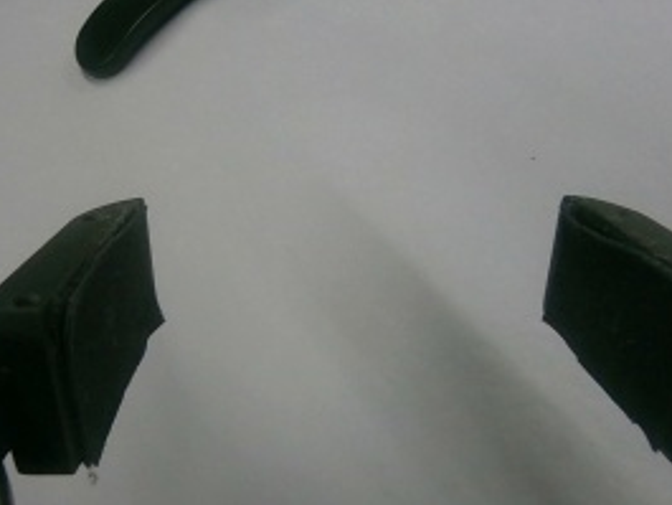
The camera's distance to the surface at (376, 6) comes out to 203 millimeters.
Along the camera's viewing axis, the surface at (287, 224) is 169 millimeters out.
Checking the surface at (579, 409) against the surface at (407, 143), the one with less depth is the surface at (579, 409).
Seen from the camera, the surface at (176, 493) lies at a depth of 139 millimeters.
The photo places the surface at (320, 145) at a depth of 180 millimeters.
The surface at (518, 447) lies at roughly 130 millimeters from the camera.
